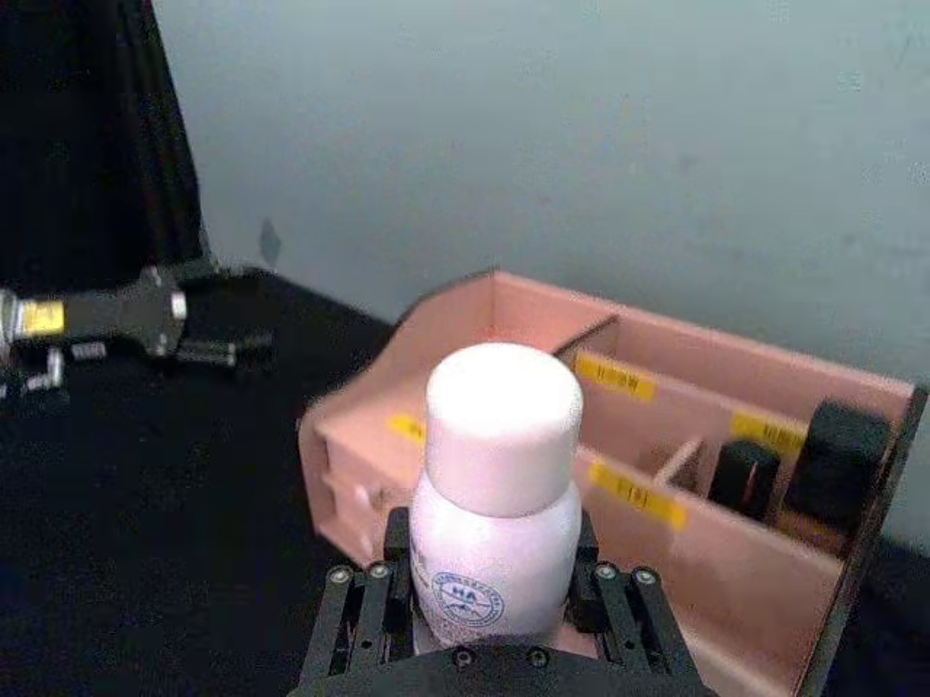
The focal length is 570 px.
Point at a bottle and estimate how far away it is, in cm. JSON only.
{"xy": [496, 508], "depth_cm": 11.8}
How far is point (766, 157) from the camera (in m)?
0.361
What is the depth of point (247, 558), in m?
0.364
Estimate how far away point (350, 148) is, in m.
0.644
